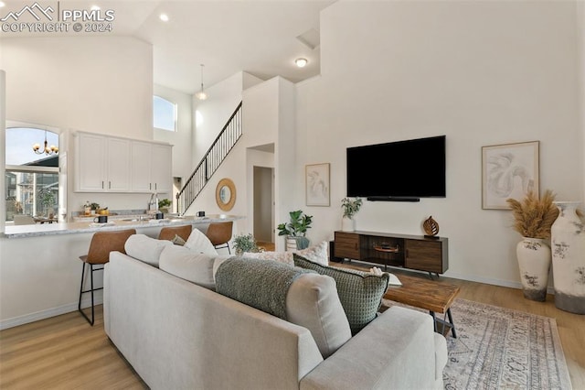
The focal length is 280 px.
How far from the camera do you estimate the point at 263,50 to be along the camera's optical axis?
6.87 m

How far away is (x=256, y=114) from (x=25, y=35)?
14.0 feet

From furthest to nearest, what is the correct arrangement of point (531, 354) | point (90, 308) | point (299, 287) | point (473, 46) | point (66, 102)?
point (66, 102), point (473, 46), point (90, 308), point (531, 354), point (299, 287)

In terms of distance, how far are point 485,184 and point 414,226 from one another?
1142 mm

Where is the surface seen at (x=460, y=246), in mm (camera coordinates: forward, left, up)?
(3992, -2428, -747)

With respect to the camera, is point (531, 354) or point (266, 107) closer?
point (531, 354)

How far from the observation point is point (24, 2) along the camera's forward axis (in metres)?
4.43

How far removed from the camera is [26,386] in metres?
1.74

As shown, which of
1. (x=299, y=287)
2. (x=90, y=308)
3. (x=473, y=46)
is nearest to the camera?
(x=299, y=287)

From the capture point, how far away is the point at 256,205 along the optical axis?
8.12 metres

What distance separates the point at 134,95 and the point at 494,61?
668cm

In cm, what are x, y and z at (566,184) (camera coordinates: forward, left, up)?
(326, -323, 12)

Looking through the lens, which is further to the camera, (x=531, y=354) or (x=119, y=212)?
(x=119, y=212)

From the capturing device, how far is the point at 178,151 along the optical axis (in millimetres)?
9023

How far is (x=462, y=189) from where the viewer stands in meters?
3.96

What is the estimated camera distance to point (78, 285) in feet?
9.64

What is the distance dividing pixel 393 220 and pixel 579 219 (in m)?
2.19

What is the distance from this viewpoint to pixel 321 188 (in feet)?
18.2

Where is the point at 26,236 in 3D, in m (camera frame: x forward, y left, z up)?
(2.51, 2.43, -0.38)

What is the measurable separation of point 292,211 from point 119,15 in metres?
5.11

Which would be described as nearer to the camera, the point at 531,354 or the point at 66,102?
the point at 531,354

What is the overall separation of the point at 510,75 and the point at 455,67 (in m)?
0.69

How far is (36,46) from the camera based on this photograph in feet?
16.4
